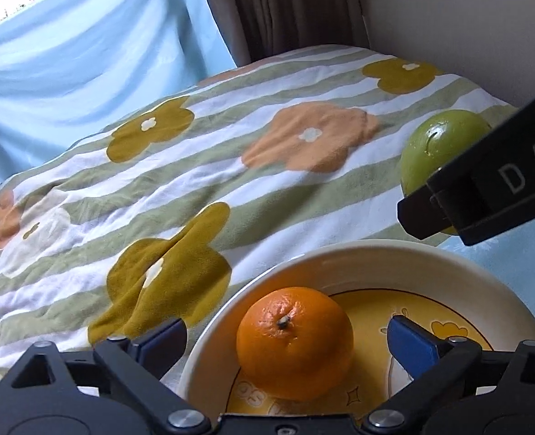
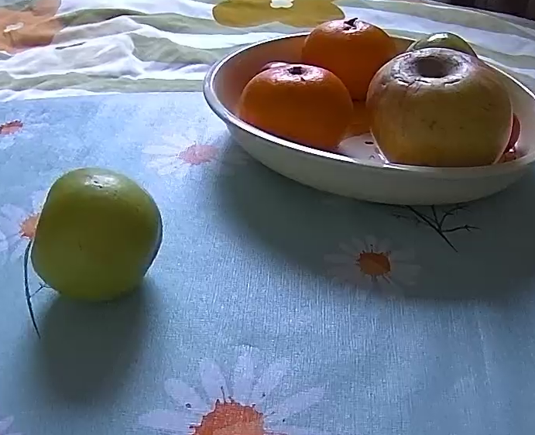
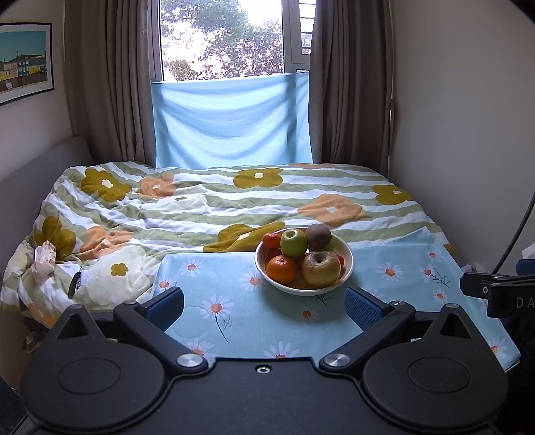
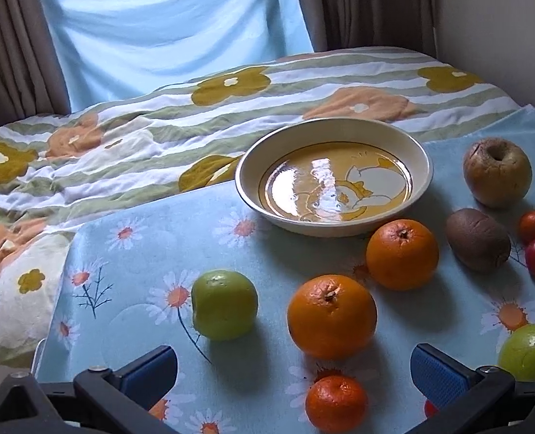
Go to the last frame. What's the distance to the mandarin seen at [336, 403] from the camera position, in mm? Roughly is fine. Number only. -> 188
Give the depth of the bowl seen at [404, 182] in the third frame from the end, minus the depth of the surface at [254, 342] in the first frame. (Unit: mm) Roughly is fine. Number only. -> 94
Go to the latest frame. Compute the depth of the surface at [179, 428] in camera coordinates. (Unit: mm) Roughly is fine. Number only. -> 218
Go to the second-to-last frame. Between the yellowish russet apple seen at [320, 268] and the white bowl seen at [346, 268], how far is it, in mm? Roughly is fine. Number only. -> 89
